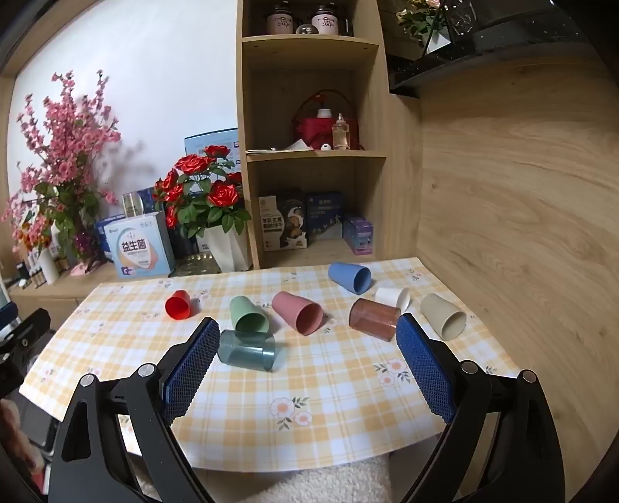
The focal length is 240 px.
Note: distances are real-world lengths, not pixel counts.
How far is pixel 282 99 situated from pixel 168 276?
0.835m

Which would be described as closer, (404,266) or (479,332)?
(479,332)

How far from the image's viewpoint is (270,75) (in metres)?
0.762

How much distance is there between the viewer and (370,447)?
0.814 ft

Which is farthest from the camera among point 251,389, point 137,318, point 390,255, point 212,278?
point 390,255

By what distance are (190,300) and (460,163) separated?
0.816 m

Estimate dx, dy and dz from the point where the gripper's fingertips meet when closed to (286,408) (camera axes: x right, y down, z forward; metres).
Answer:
(-0.031, 0.203, 0.195)

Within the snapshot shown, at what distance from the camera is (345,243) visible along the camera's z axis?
3.257 ft

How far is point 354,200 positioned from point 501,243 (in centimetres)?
69.2

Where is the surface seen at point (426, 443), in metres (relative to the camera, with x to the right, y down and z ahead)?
(0.182, 0.282, 0.242)

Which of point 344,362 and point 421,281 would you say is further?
point 421,281

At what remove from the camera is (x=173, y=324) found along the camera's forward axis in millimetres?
515

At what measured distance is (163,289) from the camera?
66.4cm

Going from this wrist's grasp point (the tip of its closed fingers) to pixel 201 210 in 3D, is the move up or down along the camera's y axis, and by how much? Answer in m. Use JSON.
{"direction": "up", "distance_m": 0.164}

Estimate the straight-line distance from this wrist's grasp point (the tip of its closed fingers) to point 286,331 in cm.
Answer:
39.1

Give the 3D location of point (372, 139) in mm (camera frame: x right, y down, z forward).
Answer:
(229, -401, 728)

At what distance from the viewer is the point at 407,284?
2.093 feet

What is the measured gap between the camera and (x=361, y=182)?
2.980ft

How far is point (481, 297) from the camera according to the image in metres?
0.459

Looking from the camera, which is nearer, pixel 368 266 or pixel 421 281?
pixel 421 281

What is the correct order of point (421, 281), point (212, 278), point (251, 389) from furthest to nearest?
point (212, 278) → point (421, 281) → point (251, 389)

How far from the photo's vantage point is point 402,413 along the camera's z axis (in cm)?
29.2

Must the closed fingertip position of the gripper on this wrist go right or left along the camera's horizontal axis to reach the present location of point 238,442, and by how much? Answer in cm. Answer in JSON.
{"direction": "left", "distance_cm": 9.8}

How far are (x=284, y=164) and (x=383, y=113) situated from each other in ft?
1.584

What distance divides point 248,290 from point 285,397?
1.185 ft

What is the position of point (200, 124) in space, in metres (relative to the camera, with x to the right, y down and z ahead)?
(-0.457, -0.578, 0.860)

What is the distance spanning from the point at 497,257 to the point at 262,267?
0.708 metres
